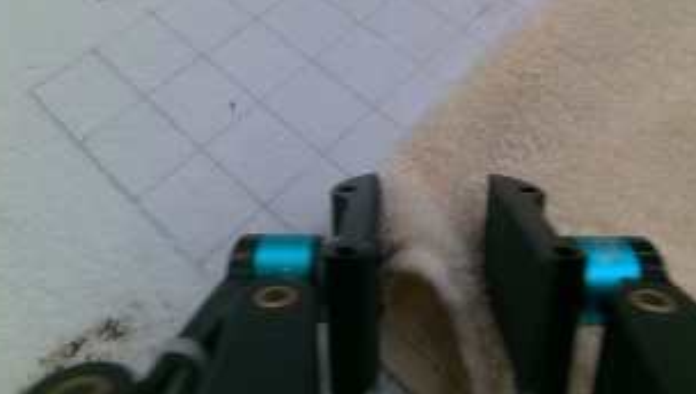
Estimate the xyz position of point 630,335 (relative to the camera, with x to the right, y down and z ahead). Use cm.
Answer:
(3.6, 1.8, 6.1)

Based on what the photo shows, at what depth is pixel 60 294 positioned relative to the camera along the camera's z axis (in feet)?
0.369

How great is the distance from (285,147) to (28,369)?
7.2 centimetres

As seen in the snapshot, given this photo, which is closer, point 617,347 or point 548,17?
point 617,347

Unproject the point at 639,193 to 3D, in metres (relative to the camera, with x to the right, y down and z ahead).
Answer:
(0.066, -0.001, 0.108)

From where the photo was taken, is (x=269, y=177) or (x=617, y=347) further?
(x=269, y=177)

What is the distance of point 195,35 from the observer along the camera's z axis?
147 mm

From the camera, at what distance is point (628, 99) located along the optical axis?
12.8cm

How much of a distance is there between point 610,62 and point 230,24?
112 millimetres

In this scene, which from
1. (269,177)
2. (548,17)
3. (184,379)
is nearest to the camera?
(184,379)

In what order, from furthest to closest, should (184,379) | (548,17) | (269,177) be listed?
(548,17) > (269,177) > (184,379)

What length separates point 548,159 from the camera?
0.115m

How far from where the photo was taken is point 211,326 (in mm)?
71

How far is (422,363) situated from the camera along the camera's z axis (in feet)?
0.291

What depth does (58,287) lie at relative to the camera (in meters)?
0.113

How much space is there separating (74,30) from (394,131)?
3.86 inches

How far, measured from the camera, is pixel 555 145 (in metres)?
0.118

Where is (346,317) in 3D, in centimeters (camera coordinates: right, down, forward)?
(0.0, 1.8, 7.4)

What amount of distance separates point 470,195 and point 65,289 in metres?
0.091

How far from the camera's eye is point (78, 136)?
0.131 meters

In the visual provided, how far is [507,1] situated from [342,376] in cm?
12.7

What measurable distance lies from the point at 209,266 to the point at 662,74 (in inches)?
5.26

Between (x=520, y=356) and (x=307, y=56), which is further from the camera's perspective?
(x=307, y=56)
